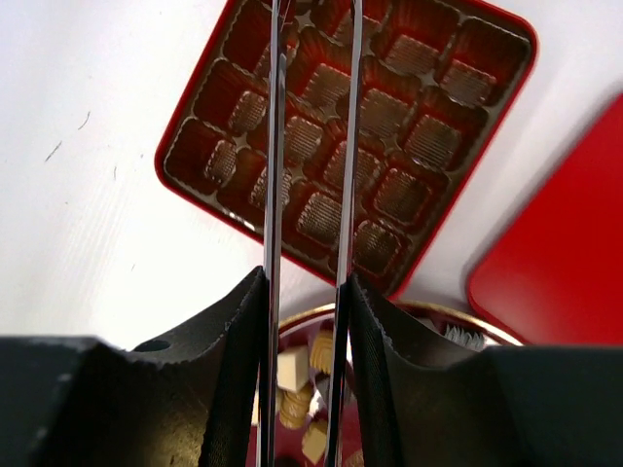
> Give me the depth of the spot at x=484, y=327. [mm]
roughly 243 mm
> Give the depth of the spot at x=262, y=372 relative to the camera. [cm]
roughly 11.9 cm
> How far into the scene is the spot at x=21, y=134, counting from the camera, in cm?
roughly 34.0 cm
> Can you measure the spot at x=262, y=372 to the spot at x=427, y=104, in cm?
roughly 20.9 cm
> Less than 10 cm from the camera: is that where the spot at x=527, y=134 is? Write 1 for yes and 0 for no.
0
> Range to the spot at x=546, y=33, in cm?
roughly 25.6 cm
